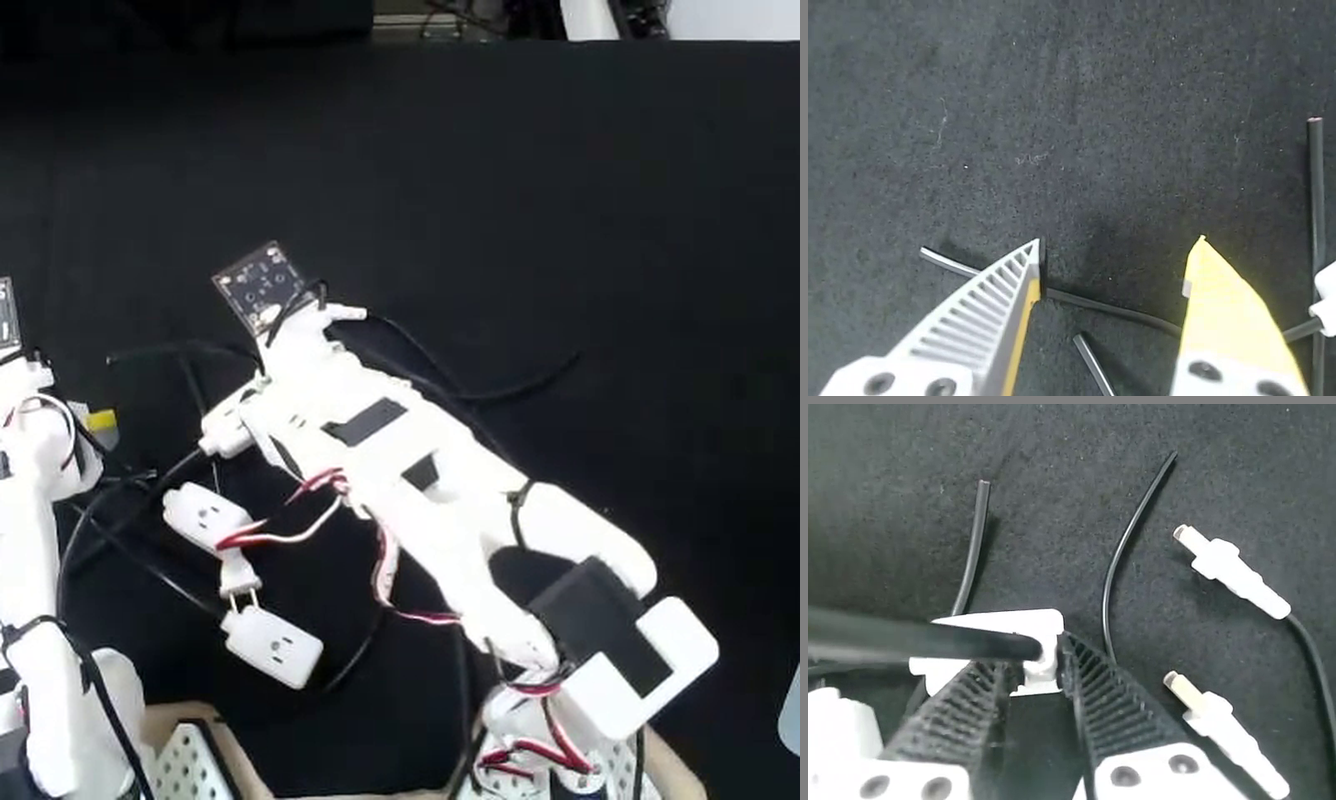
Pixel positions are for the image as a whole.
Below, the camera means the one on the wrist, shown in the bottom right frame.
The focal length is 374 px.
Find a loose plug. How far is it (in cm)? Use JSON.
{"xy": [1229, 569], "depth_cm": 13.6}
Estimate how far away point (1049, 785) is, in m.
0.14
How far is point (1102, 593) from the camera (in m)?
0.15
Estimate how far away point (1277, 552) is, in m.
0.15
